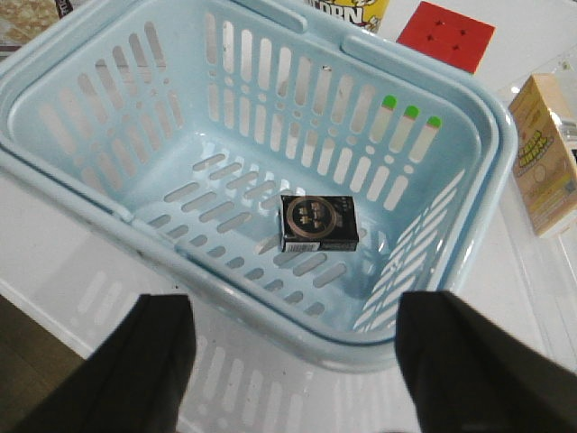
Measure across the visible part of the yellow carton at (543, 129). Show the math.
True size ≈ 16.3 cm
Edges: (540, 74), (550, 230)
Apparent size = √((550 - 540)² + (230 - 74)²) = 156 px
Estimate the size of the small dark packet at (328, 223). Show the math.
True size ≈ 7.4 cm
Edges: (279, 223), (356, 223)
Apparent size = 356 - 279 = 77 px
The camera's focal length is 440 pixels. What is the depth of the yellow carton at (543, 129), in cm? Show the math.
Depth = focal length × true size / apparent size = 440 × 16.3 / 156 = 46.0 cm
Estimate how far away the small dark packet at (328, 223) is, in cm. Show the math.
Depth = focal length × true size / apparent size = 440 × 7.4 / 77 = 42.3 cm
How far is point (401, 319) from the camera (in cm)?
10.9
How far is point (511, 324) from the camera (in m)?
0.419
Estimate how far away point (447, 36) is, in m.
0.481
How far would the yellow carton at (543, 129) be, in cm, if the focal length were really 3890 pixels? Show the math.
Depth = focal length × true size / apparent size = 3890 × 16.3 / 156 = 406.5 cm
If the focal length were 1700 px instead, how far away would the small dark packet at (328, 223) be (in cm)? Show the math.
Depth = focal length × true size / apparent size = 1700 × 7.4 / 77 = 163.4 cm
